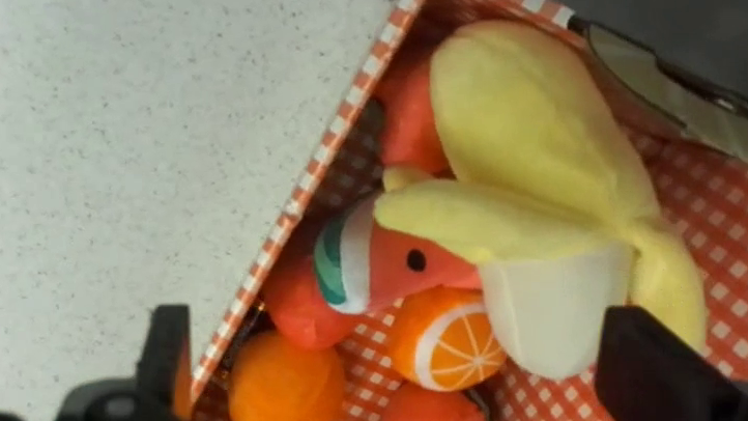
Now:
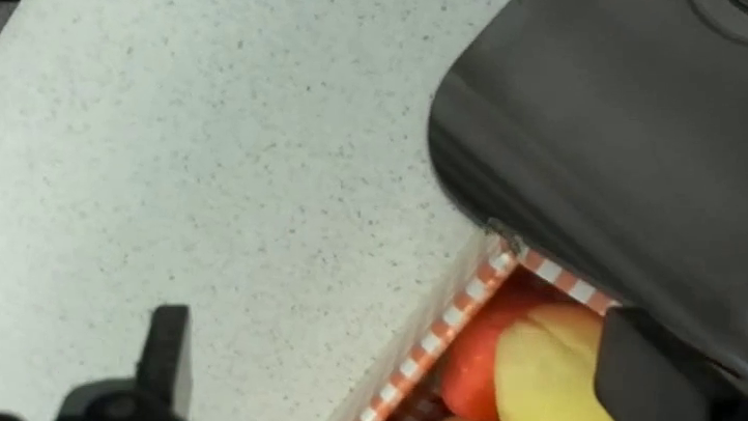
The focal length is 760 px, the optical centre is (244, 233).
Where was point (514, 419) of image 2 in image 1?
[458, 126]
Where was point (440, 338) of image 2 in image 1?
[382, 57]
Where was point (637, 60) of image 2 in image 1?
out of view
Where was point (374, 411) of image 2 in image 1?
[328, 146]
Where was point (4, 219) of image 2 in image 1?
out of view
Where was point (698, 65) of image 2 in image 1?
out of view
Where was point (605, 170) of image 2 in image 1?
out of view
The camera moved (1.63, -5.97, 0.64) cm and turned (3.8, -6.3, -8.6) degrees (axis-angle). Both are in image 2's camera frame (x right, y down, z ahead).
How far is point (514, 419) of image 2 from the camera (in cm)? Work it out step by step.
Match in image 1: (458, 126)
Lens distortion: small
Corrected for the turn = (458, 126) rotated by (-3.8, 6.3, 8.6) degrees = (560, 214)
Disparity in y = 214 - 419 = -205 px
Pixels from centre = 214 - 233 = -19 px
Depth = (focal length * move down - pixels from centre * move ahead) / disparity = (760 * (-5.97) - (-19) * 0.64) / (-205) = (-4537.2 - (-12.16)) / (-205) = -4525.04 / (-205) = 22.1 cm
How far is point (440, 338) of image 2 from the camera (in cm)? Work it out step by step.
Match in image 1: (382, 57)
Lens distortion: small
Corrected for the turn = (382, 57) rotated by (-3.8, 6.3, 8.6) degrees = (490, 134)
Disparity in y = 134 - 338 = -204 px
Pixels from centre = 134 - 233 = -99 px
Depth = (focal length * move down - pixels from centre * move ahead) / disparity = (760 * (-5.97) - (-99) * 0.64) / (-204) = (-4537.2 - (-63.36)) / (-204) = -4473.84 / (-204) = 21.9 cm
